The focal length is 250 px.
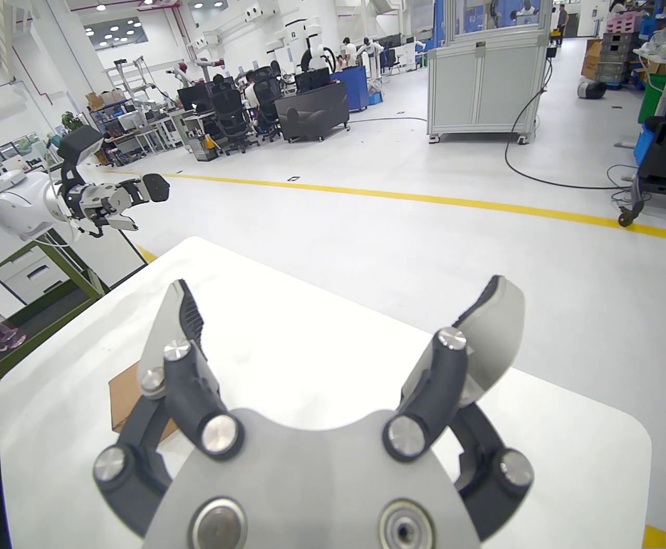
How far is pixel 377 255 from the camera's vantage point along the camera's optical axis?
4.845 feet

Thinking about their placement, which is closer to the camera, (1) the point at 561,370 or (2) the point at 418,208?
(1) the point at 561,370

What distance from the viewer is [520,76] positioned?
192.7cm

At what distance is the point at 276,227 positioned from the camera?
6.462 ft

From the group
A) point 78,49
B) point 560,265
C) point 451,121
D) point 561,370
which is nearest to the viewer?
point 561,370

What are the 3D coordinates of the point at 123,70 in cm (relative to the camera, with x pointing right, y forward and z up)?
(-397.5, 465.3, 383.2)

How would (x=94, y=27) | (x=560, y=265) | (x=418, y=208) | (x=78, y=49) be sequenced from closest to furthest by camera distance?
1. (x=560, y=265)
2. (x=418, y=208)
3. (x=78, y=49)
4. (x=94, y=27)

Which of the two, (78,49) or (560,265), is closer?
(560,265)

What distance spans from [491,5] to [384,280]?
9.250 ft

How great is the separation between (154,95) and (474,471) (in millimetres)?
7182

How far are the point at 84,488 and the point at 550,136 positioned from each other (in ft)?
11.871

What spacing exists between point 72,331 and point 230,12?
25.934 ft

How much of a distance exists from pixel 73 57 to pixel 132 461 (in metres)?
6.916

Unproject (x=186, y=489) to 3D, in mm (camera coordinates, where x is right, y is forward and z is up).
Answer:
(-28, 48, -47)

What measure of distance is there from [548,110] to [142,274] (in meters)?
4.460

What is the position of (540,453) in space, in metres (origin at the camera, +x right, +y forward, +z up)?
(0.235, 0.235, -0.205)

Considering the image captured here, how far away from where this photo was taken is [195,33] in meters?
5.820

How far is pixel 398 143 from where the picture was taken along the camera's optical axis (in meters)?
2.877

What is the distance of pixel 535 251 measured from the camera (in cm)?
121.9

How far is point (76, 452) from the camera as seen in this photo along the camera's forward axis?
0.347 meters

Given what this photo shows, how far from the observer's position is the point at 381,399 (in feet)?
1.051

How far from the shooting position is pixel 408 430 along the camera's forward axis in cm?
5.7

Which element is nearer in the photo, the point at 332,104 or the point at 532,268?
the point at 532,268
